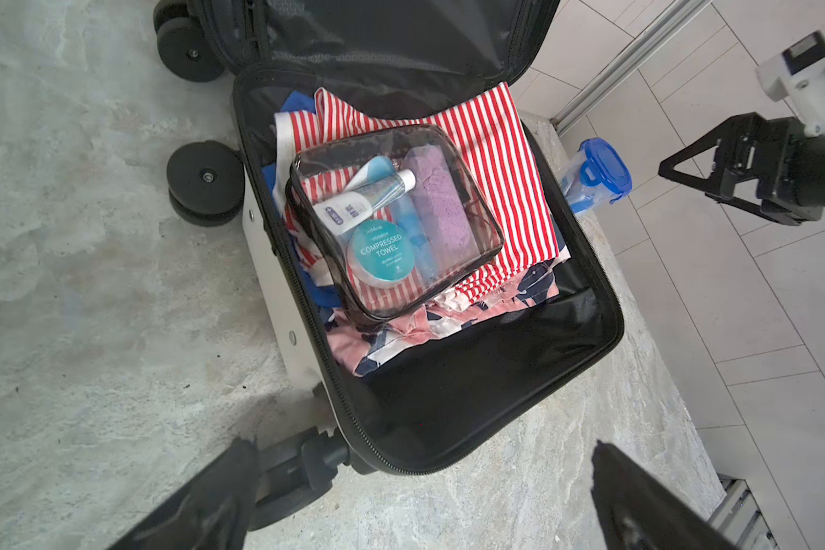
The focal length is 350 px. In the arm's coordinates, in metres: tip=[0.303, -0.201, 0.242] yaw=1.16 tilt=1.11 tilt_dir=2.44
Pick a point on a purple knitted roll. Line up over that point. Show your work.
Purple knitted roll: at (435, 196)
Going straight down, the gripper lands at: (282, 480)
Gap right in the picture ≈ 0.091 m
Gap up in the picture ≈ 0.226 m
Picture right, in the arm's axes = (cos(yaw), sin(yaw)) = (cos(1.16), sin(1.16)) = (0.399, 0.917)
Picture up, in the arm's axes = (-sin(yaw), cos(yaw)) = (-0.917, 0.399)
Move = gap right × picture right + gap up × picture up = 0.091 × (0.399, 0.917) + 0.226 × (-0.917, 0.399) = (-0.171, 0.174) m
New position = tip + move = (0.303, -0.201) + (-0.171, 0.174) = (0.132, -0.027) m
Length of the move = √((-0.171)² + 0.174²) = 0.244 m
Lined up before moving (within 0.02 m)? 0.244 ≥ 0.02, so no
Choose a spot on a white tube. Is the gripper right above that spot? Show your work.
White tube: at (342, 212)
Going straight down, the gripper lands at: (282, 480)
Gap right in the picture ≈ 0.003 m
Gap up in the picture ≈ 0.178 m
Picture right, in the arm's axes = (cos(yaw), sin(yaw)) = (cos(1.16), sin(1.16)) = (0.399, 0.917)
Picture up, in the arm's axes = (-sin(yaw), cos(yaw)) = (-0.917, 0.399)
Move = gap right × picture right + gap up × picture up = 0.003 × (0.399, 0.917) + 0.178 × (-0.917, 0.399) = (-0.162, 0.074) m
New position = tip + move = (0.303, -0.201) + (-0.162, 0.074) = (0.141, -0.127) m
Length of the move = √((-0.162)² + 0.074²) = 0.178 m
Lined up (within 0.02 m)? 0.178 ≥ 0.02, so no
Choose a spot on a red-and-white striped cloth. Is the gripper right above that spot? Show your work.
Red-and-white striped cloth: at (480, 124)
Going straight down, the gripper lands at: (282, 480)
Gap right in the picture ≈ 0.138 m
Gap up in the picture ≈ 0.329 m
Picture right, in the arm's axes = (cos(yaw), sin(yaw)) = (cos(1.16), sin(1.16)) = (0.399, 0.917)
Picture up, in the arm's axes = (-sin(yaw), cos(yaw)) = (-0.917, 0.399)
Move = gap right × picture right + gap up × picture up = 0.138 × (0.399, 0.917) + 0.329 × (-0.917, 0.399) = (-0.247, 0.258) m
New position = tip + move = (0.303, -0.201) + (-0.247, 0.258) = (0.056, 0.057) m
Length of the move = √((-0.247)² + 0.258²) = 0.357 m
Lined up (within 0.02 m)? 0.357 ≥ 0.02, so no
